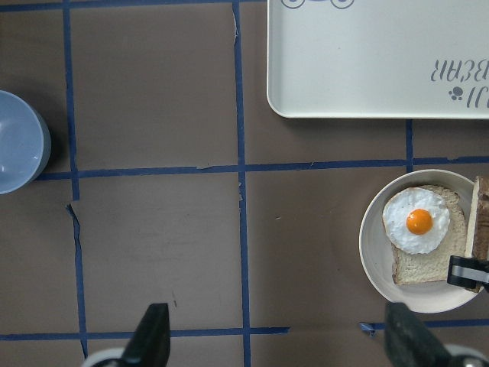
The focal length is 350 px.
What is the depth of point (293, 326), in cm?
51.8
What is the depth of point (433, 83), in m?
0.500
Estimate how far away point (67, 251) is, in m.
0.516
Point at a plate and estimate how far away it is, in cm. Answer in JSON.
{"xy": [432, 297], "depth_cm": 50.4}
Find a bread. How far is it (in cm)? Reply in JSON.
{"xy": [420, 267], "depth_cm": 49.6}
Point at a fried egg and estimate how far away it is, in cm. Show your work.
Position in the image: (416, 213)
Edges: (385, 205), (445, 234)
Span in the image = √((445 - 385)² + (234 - 205)²) = 67 px
Real span ≈ 9.1 cm
Distance from the camera = focal length · real span / span in the image = 350 · 9.1 / 67 = 47.5 cm
